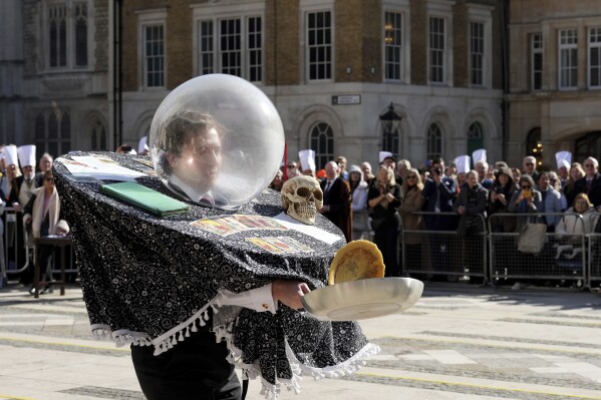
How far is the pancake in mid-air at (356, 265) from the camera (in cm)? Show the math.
Endpoints: (330, 266), (385, 266)
True span ≈ 22.9 cm
Span in the image = 385 − 330 = 55 px
Focal length ≈ 1320 px
Distance from the camera = focal length × true span / span in the image = 1320 × 22.9 / 55 = 549.6 cm
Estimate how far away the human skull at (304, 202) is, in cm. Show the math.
Endpoints: (302, 174), (302, 223)
True span ≈ 23.4 cm
Span in the image = 223 − 174 = 49 px
Distance from the camera = focal length × true span / span in the image = 1320 × 23.4 / 49 = 630.4 cm
